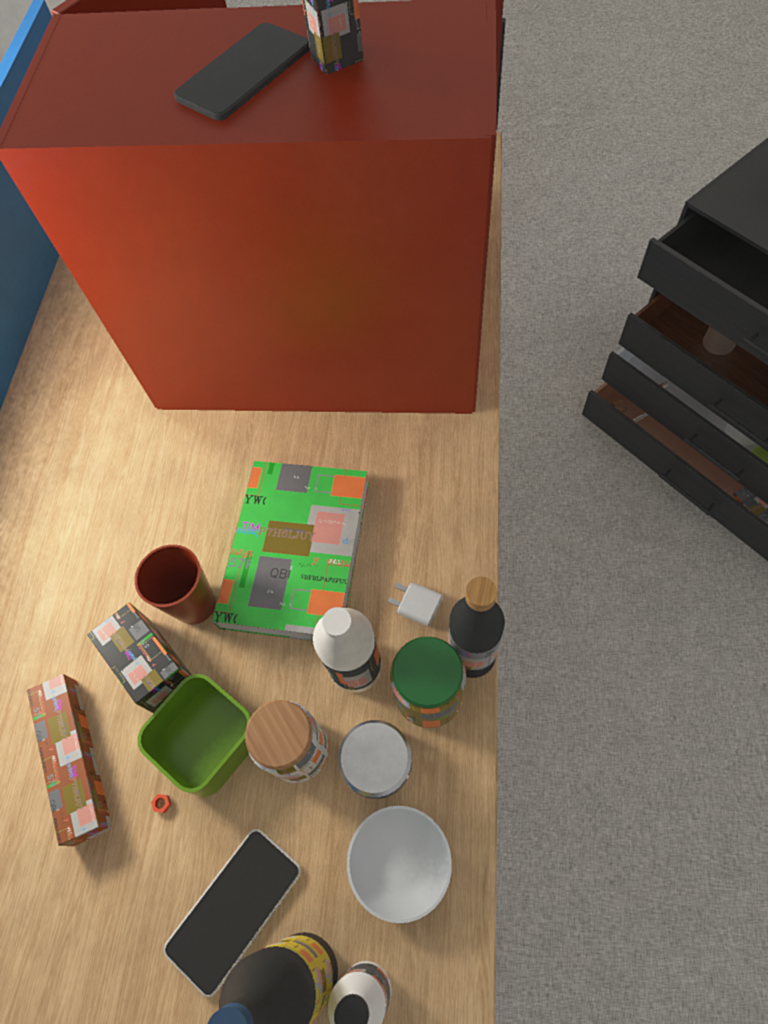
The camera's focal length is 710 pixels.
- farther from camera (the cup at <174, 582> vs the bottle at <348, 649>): The cup
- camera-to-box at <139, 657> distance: 84.5 cm
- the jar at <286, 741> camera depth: 74.5 cm
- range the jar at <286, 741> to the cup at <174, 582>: 29.5 cm
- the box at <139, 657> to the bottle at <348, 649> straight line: 27.1 cm
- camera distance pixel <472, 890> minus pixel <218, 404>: -29.8 cm
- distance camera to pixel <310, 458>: 103.9 cm
